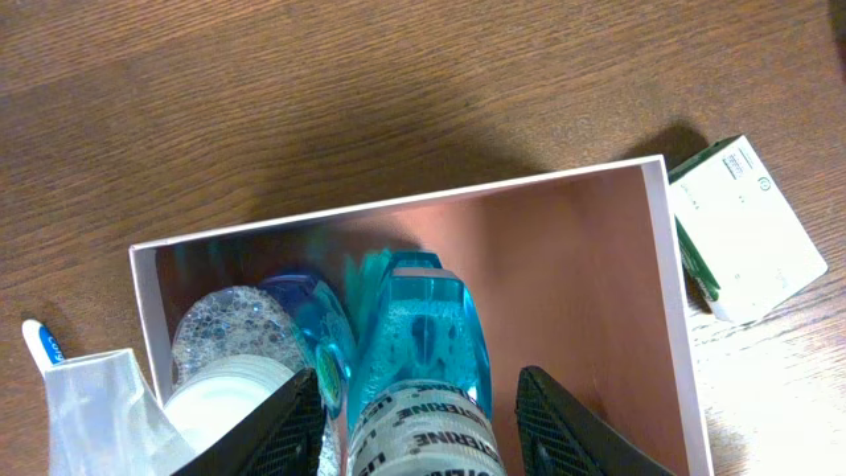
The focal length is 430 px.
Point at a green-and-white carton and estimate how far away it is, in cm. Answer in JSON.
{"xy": [750, 255], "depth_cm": 22.1}
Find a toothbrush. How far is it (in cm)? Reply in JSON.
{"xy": [42, 344], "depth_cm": 22.8}
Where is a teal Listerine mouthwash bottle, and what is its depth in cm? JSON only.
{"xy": [421, 339], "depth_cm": 9.9}
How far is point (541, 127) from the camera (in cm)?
24.4
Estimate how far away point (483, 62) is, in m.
0.242
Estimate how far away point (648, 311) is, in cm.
17.8
